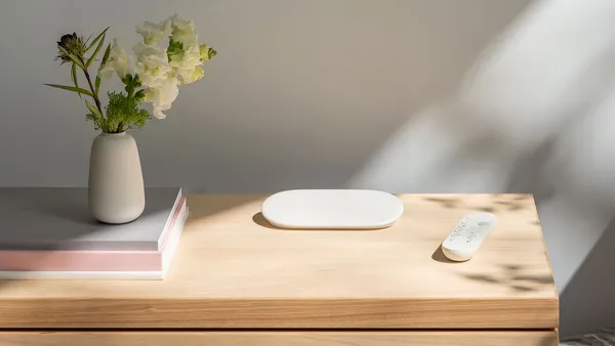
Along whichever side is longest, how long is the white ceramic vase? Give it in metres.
0.10 metres
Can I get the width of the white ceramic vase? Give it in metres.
0.06 metres
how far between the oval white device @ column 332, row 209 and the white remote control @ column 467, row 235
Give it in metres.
0.17 metres
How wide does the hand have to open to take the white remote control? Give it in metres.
0.03 metres
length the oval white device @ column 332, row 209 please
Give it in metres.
0.16 metres
